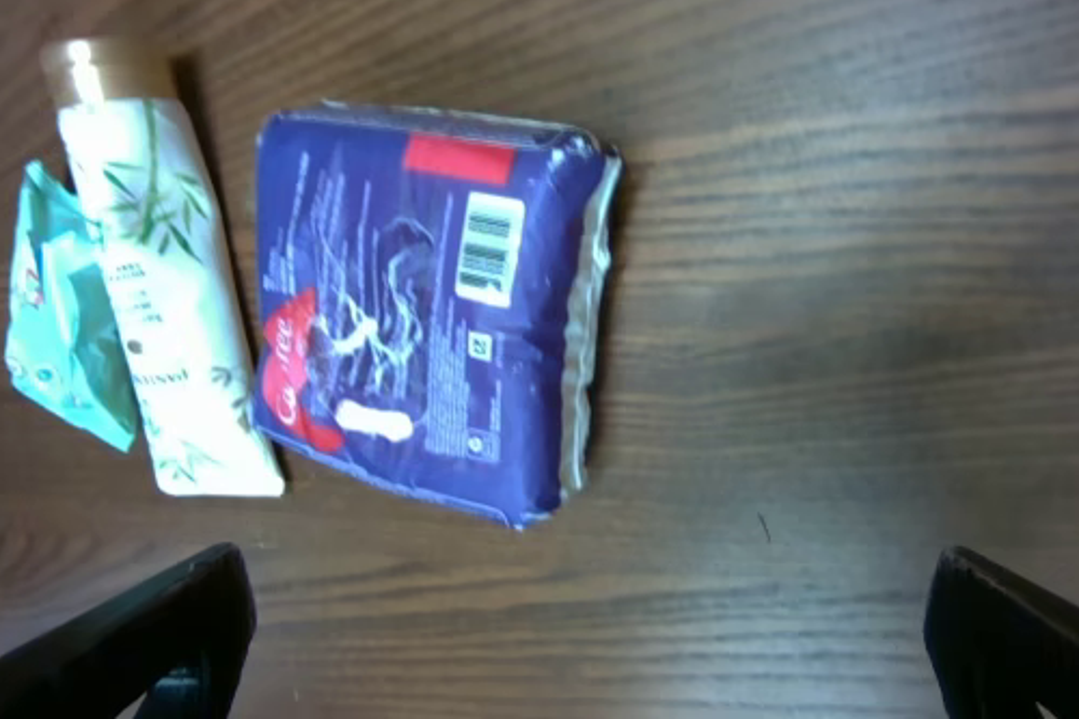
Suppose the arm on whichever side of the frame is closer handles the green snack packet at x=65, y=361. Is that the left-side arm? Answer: yes
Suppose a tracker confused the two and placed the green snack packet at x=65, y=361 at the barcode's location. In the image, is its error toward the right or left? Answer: right
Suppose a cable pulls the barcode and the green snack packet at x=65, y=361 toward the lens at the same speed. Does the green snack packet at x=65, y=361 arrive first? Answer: no
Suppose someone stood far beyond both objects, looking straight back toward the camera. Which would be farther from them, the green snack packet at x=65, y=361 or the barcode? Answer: the barcode
